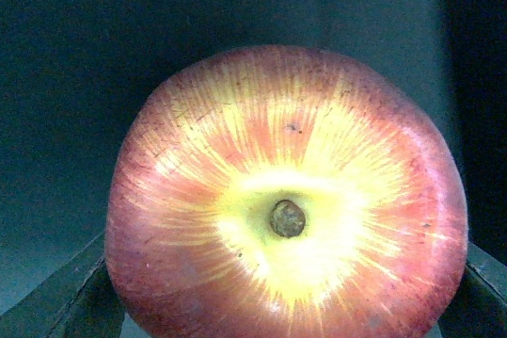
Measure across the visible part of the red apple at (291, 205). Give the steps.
True size ≈ 6.7 cm
Edges: (109, 205), (465, 205)
Size in pixels = 465 - 109 = 356 px
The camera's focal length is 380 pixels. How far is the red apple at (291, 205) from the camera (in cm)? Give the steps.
Distance from the camera = focal length * true size / size in pixels = 380 * 6.7 / 356 = 7.2 cm
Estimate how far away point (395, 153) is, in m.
0.07
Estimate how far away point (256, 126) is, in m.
0.07
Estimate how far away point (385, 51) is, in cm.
32.1
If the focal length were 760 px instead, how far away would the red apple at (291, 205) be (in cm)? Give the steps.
Distance from the camera = focal length * true size / size in pixels = 760 * 6.7 / 356 = 14.3 cm
